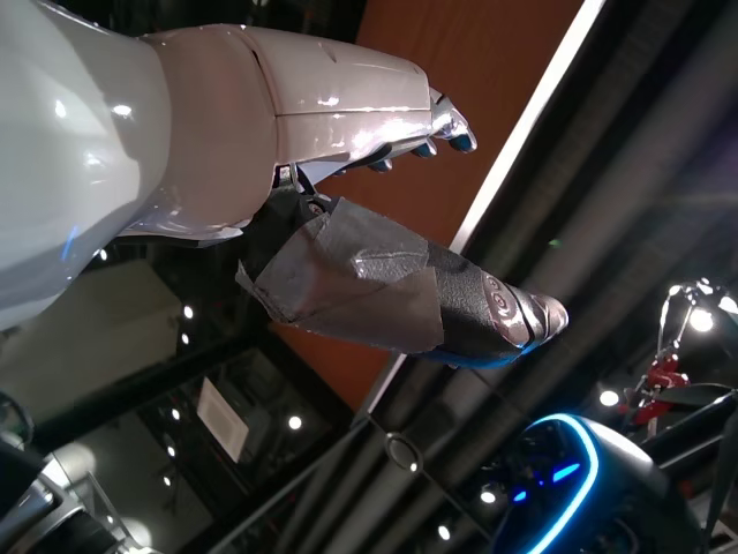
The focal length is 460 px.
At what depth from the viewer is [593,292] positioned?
2.59m

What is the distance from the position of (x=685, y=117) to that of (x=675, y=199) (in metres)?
0.38

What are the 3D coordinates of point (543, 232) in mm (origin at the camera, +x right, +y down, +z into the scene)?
(965, -263, 2689)

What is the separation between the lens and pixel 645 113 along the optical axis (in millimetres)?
2227

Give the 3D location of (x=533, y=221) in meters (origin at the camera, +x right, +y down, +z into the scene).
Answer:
(0.913, -0.334, 2.715)

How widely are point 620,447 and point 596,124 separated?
8.072 feet

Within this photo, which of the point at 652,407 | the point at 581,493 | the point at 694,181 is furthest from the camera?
the point at 694,181

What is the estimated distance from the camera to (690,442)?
0.39 meters

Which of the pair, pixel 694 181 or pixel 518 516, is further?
pixel 694 181

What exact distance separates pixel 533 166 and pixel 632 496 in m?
2.59

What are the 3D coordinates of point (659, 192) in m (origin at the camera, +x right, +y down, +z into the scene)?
(1.394, -0.425, 2.266)

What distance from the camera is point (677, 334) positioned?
626 mm

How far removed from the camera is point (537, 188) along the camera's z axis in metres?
2.66

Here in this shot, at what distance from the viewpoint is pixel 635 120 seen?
2262 mm

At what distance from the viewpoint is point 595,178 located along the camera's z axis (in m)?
2.44

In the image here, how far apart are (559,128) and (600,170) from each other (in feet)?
1.06

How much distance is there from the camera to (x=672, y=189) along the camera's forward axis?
2.23m

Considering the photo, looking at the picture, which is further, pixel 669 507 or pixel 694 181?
pixel 694 181

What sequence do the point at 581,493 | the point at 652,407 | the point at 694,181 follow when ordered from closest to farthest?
the point at 581,493, the point at 652,407, the point at 694,181

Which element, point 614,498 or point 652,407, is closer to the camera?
point 614,498

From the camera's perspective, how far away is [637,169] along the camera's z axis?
2304mm

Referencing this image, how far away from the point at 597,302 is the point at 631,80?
46.14 inches

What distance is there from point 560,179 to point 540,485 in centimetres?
250.8
